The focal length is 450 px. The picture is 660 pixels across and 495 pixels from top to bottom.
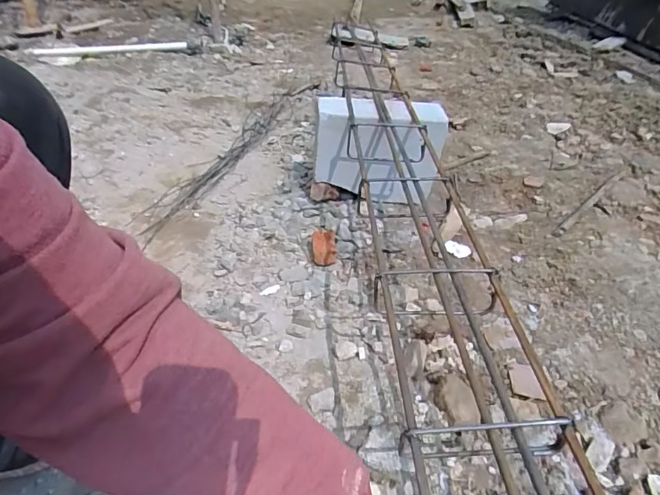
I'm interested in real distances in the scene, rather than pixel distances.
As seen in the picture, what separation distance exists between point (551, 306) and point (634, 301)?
0.454 feet

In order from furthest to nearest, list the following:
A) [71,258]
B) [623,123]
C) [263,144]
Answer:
[623,123] → [263,144] → [71,258]

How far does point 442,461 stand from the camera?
1.757ft

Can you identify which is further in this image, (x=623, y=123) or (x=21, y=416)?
(x=623, y=123)

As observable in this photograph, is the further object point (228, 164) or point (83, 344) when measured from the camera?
point (228, 164)

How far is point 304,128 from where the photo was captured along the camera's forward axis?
4.385 ft

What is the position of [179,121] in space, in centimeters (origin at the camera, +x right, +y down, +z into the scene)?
(-45.5, -38.1, 134.5)

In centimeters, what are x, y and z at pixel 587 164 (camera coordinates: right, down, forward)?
(70.6, -23.0, 124.2)

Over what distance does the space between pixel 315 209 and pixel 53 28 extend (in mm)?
2090

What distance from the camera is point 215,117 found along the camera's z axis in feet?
4.563

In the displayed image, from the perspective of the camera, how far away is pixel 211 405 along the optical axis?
0.786 ft

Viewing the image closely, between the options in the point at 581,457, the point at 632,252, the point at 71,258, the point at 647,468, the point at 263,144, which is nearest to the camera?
the point at 71,258

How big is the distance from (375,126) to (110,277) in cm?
70.4

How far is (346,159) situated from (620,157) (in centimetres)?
88.2

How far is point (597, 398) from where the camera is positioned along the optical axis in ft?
1.999

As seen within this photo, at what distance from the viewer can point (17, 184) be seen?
18.6cm

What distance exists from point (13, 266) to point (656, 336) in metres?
0.824

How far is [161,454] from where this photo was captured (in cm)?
23.2

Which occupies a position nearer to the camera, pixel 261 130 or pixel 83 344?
pixel 83 344

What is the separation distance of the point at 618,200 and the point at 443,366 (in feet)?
2.209

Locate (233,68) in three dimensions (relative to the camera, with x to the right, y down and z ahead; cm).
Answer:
(-42.0, -77.8, 193.6)

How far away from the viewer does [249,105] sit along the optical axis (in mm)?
1471

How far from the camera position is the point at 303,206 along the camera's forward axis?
3.229 feet
